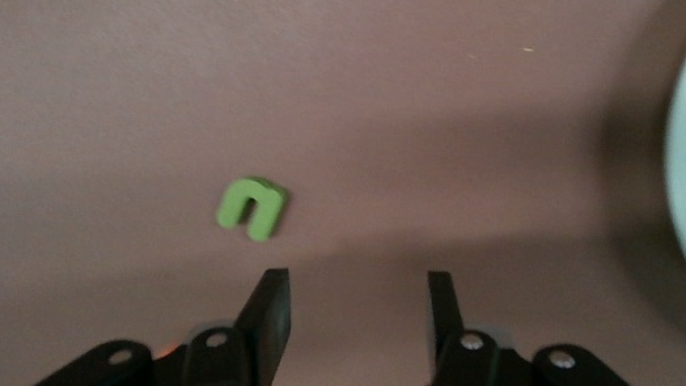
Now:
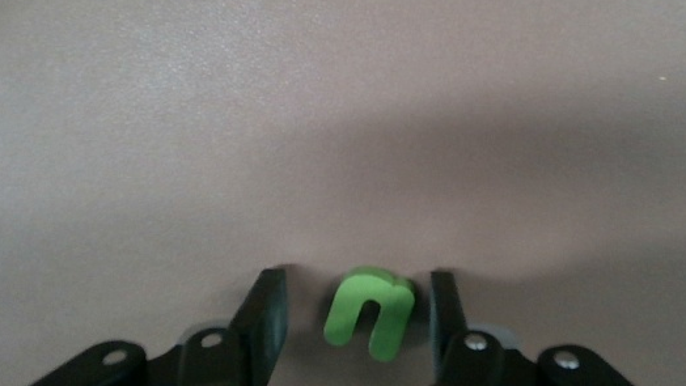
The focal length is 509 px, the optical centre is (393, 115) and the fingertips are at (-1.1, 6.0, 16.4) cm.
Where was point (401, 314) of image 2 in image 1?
[271, 208]
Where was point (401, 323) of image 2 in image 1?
[272, 214]
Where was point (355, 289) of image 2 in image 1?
[240, 189]
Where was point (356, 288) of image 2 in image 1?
[240, 189]
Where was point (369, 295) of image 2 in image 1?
[250, 193]
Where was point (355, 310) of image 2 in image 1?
[238, 205]
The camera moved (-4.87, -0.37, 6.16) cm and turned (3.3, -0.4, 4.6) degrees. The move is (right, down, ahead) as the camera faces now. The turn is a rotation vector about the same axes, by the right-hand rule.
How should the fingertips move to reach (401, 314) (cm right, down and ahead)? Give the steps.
Same point in image 1: (271, 208)
Lens distortion: small
Corrected for the turn = (271, 208) rotated by (-3.3, 0.4, -4.6) degrees = (282, 248)
Parallax in x = 282 - 401 = -119 px
Pixels from centre = 282 - 393 = -111 px
Depth = (focal length * move right - pixels from centre * move ahead) / parallax = (509 * (-4.87) - (-111) * 6.16) / (-119) = (-2478.83 - (-683.76)) / (-119) = -1795.07 / (-119) = 15.1 cm
Right of the camera = (x - centre x) * depth / focal length = (401 - 393) * 15.1 / 509 = 0.2 cm
Down from the camera = (y - centre y) * depth / focal length = (314 - 115) * 15.1 / 509 = 5.9 cm
Offset = (right, down, depth) - fingertips = (0.2, 5.9, 15.1) - (-1.1, 6.0, 16.4) = (1.3, -0.1, -1.3) cm
Would closing now pinch that exact spot? yes
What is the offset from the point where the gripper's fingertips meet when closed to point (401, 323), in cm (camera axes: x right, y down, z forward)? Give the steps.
Same point in image 1: (272, 214)
Lens distortion: small
Corrected for the turn = (272, 214) rotated by (-3.3, 0.4, -4.6) degrees = (284, 254)
Parallax in x = 284 - 401 = -117 px
Pixels from centre = 284 - 393 = -109 px
Depth = (focal length * move right - pixels from centre * move ahead) / parallax = (509 * (-4.87) - (-109) * 6.16) / (-117) = (-2478.83 - (-671.44)) / (-117) = -1807.39 / (-117) = 15.4 cm
Right of the camera = (x - centre x) * depth / focal length = (401 - 393) * 15.4 / 509 = 0.2 cm
Down from the camera = (y - centre y) * depth / focal length = (323 - 115) * 15.4 / 509 = 6.3 cm
Offset = (right, down, depth) - fingertips = (0.2, 6.3, 15.4) - (-1.1, 6.0, 16.4) = (1.3, 0.3, -1.0) cm
Would closing now pinch that exact spot? yes
